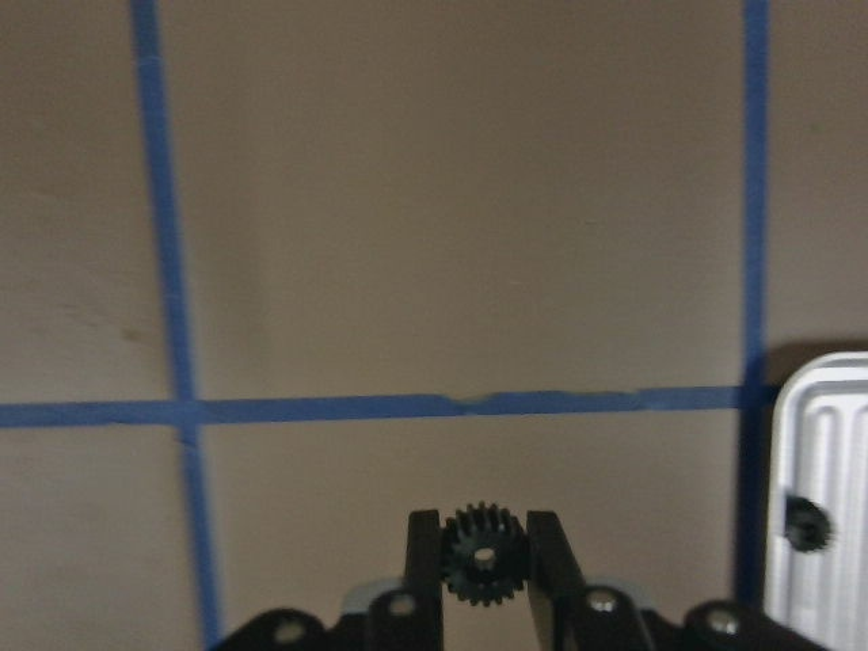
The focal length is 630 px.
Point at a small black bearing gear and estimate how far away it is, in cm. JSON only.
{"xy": [483, 539], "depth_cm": 14.5}
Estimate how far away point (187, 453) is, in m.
0.261
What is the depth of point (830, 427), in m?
0.276
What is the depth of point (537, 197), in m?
0.255
